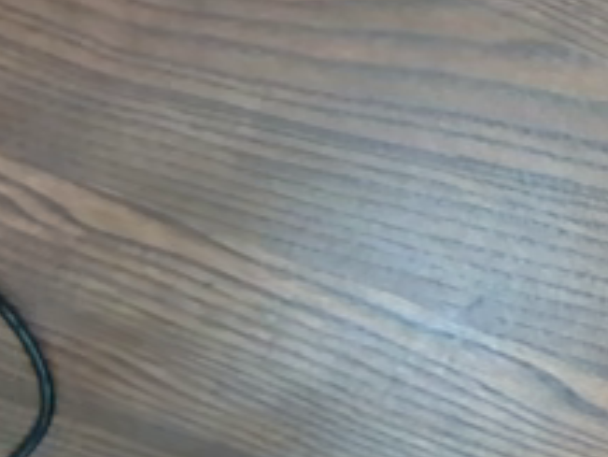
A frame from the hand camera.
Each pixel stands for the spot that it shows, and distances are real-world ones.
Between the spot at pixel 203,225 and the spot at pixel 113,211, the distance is 3.2 centimeters.
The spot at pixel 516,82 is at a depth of 35.8 centimeters.
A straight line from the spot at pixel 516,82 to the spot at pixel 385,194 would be 7.0 centimeters long.
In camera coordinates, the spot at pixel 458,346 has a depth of 34.4 centimeters.
